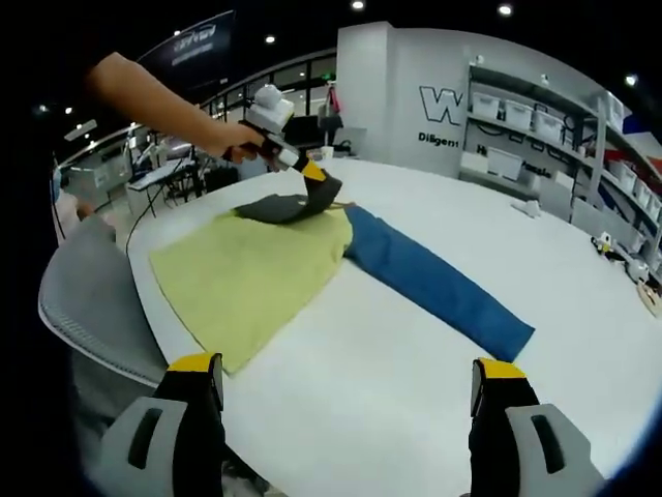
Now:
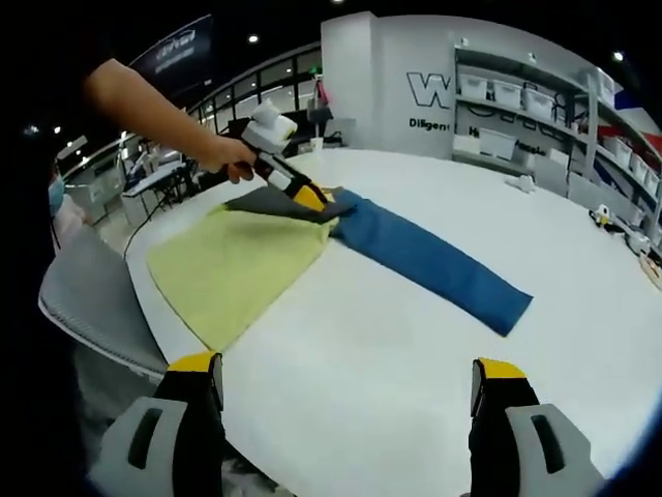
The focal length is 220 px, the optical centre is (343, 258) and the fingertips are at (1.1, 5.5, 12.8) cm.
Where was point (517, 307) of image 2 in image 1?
[520, 338]
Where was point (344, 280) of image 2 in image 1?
[358, 304]
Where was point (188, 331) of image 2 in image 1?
[196, 344]
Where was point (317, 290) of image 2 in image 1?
[330, 313]
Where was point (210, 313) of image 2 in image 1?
[219, 329]
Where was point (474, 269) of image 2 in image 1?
[480, 298]
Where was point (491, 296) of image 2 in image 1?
[497, 327]
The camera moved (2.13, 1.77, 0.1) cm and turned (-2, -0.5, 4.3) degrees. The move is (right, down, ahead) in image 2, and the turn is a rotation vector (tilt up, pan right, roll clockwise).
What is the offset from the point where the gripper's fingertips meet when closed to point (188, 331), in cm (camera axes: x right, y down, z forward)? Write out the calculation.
In image 1: (196, 344)
Lens distortion: too large to triangulate
Depth ≈ 19.5 cm
Right of the camera ≈ -17.7 cm
Down from the camera ≈ 8.3 cm
From the fingertips = (right, down, depth) − fingertips = (-17.7, 8.3, 19.5) − (1.1, 5.5, 12.8) = (-18.8, 2.8, 6.7) cm
Would the fingertips close on that exact spot? no
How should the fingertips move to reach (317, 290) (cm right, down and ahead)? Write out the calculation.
In image 1: (330, 313)
Lens distortion: small
With the camera's turn undone = (330, 313) rotated by (2, 0.5, -4.3) degrees = (336, 306)
Shift in x = 336 − 317 = 19 px
Pixels from centre = 336 − 343 = -7 px
Depth = (focal length × move right − pixels from centre × move ahead) / shift = (220 × 2.13 − (-7) × 0.1) / 19 = (468.6 − (-0.7)) / 19 = 469.3 / 19 = 24.7 cm
Right of the camera = (x − centre x) × depth / focal length = (317 − 343) × 24.7 / 220 = -2.9 cm
Down from the camera = (y − centre y) × depth / focal length = (290 − 258) × 24.7 / 220 = 3.6 cm
From the fingertips = (right, down, depth) − fingertips = (-2.9, 3.6, 24.7) − (1.1, 5.5, 12.8) = (-4.0, -1.9, 11.9) cm
Would the fingertips close on that exact spot? no
